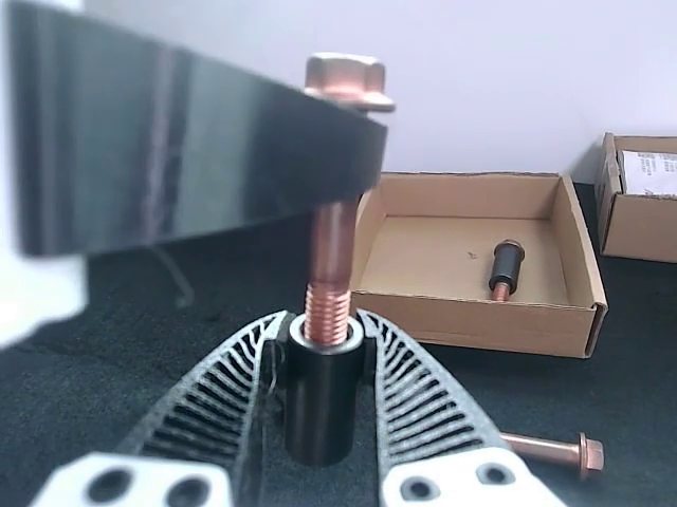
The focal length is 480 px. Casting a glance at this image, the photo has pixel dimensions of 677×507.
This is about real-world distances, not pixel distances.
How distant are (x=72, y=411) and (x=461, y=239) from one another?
29.4 centimetres

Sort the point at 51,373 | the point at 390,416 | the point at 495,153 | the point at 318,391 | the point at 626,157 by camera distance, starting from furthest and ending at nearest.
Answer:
the point at 495,153, the point at 626,157, the point at 51,373, the point at 318,391, the point at 390,416

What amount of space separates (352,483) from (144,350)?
0.556ft

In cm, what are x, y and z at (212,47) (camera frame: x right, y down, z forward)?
(-12.4, -20.2, 48.7)

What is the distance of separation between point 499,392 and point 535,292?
0.085 metres

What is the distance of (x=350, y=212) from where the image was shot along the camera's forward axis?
0.104 m

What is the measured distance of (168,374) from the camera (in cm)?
30.4

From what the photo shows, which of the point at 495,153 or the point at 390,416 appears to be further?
the point at 495,153

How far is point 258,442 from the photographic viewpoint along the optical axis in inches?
3.66

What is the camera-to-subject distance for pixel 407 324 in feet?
0.963

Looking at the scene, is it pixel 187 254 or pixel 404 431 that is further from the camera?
pixel 187 254

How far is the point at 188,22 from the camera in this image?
0.480m

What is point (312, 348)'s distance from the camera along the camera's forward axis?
116mm

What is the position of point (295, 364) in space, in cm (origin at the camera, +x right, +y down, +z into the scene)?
(-1.0, 2.9, 12.0)

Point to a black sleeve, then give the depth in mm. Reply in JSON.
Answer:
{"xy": [321, 412], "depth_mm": 121}

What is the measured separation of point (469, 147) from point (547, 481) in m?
0.307

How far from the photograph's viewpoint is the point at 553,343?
27.2 cm

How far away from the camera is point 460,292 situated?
33.2cm
